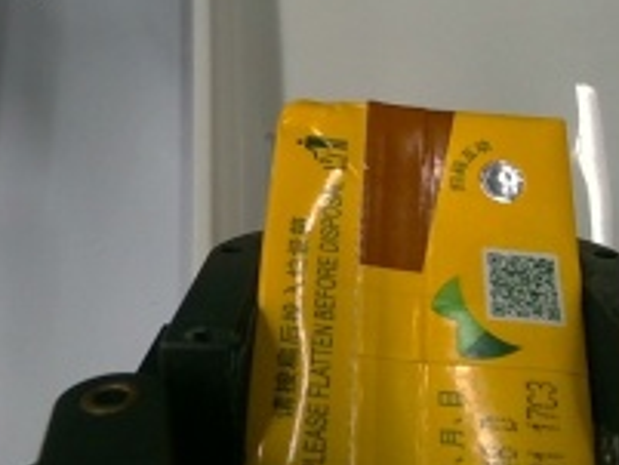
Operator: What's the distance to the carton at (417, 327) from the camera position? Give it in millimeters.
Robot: about 75 millimeters
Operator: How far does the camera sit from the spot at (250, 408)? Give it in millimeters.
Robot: about 72 millimeters
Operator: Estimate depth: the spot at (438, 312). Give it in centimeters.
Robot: about 7.6 centimeters
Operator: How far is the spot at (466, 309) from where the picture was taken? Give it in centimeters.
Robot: about 7.6 centimeters
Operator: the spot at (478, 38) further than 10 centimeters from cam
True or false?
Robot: true
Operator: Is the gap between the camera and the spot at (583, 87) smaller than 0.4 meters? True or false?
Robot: true
